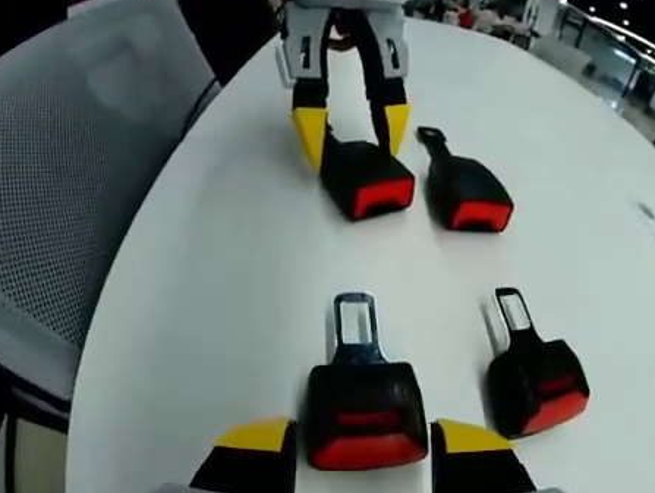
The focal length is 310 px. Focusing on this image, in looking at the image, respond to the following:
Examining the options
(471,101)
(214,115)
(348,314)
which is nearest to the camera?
(348,314)

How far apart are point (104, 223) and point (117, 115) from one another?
10.9cm

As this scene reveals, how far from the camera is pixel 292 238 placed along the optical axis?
20.8cm

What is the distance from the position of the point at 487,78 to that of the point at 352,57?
288mm

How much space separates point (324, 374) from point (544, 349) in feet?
0.37

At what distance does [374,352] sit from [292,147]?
0.21 m

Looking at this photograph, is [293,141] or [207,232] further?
[293,141]

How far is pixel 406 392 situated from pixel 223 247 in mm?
147

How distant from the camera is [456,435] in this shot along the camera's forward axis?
0.08 m

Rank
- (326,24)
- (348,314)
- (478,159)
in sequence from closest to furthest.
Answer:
(348,314)
(326,24)
(478,159)

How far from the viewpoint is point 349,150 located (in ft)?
0.76

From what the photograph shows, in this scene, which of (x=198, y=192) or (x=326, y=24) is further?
(x=198, y=192)

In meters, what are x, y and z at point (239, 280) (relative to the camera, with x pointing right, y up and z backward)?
(-0.054, -0.020, -0.185)

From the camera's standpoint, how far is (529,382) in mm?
114

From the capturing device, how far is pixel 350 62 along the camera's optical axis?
1.628ft

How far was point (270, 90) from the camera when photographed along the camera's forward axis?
390 millimetres

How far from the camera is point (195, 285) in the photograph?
7.16 inches

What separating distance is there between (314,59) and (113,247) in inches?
8.43

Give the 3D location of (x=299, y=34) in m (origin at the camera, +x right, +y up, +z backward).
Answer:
(-0.023, 0.152, -0.185)

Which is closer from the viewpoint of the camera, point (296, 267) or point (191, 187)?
point (296, 267)

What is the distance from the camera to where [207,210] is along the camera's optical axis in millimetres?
226

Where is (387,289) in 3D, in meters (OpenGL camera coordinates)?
(0.036, -0.026, -0.182)

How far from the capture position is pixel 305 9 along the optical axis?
177 millimetres
